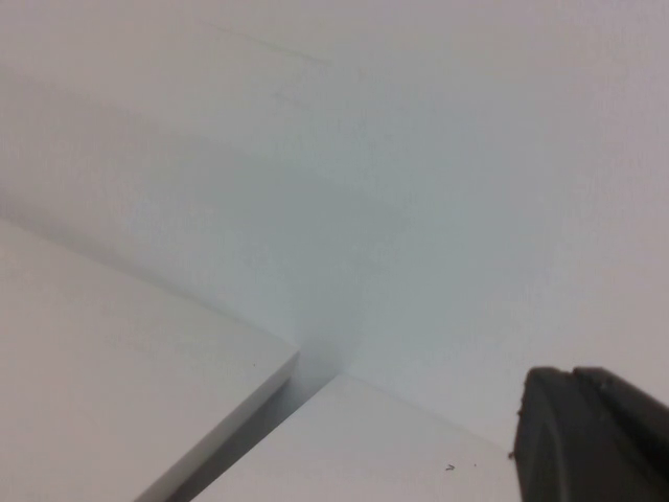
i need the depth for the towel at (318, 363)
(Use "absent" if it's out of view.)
absent
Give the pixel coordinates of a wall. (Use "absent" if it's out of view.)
(366, 157)
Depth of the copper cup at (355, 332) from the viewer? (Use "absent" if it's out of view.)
absent
